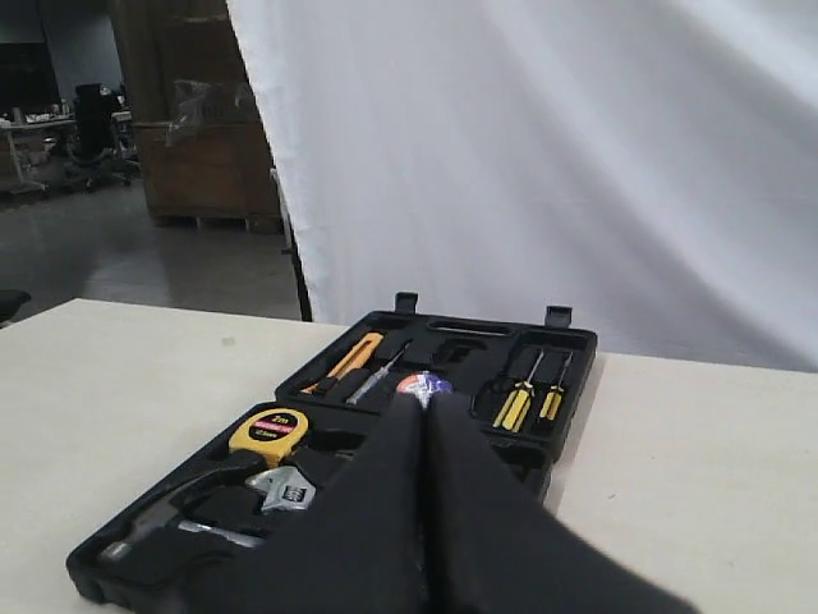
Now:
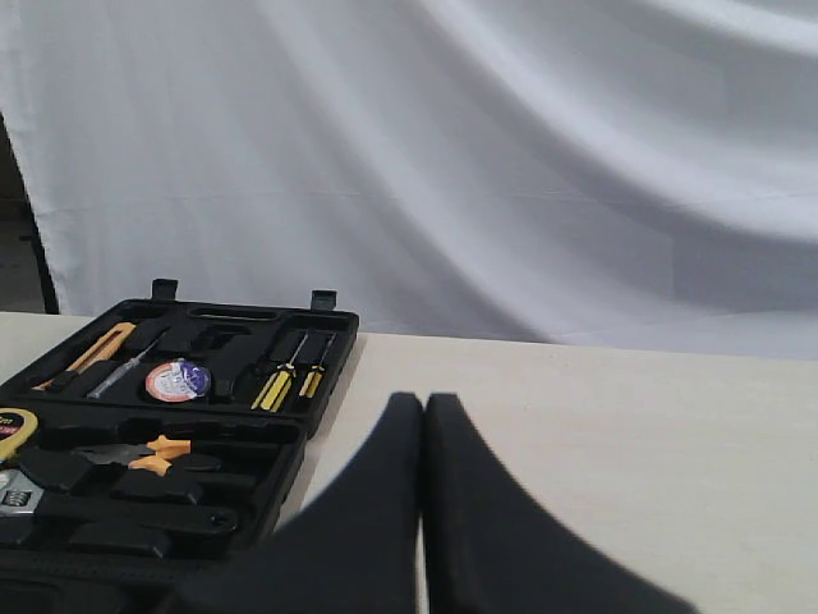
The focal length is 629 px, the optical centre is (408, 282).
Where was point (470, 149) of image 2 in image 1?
[723, 148]
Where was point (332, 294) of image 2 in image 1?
[568, 311]
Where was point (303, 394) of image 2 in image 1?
[544, 416]
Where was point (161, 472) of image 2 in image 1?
hidden
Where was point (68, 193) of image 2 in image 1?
[320, 212]
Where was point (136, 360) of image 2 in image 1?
[385, 369]
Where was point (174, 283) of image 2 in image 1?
[414, 296]
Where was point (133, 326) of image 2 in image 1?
[381, 337]
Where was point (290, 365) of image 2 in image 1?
[528, 383]
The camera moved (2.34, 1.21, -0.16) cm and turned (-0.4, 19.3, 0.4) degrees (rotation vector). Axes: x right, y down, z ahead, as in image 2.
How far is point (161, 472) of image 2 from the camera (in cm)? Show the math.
In image 1: hidden, so can't triangulate
Depth by eye ≈ 44.5 cm
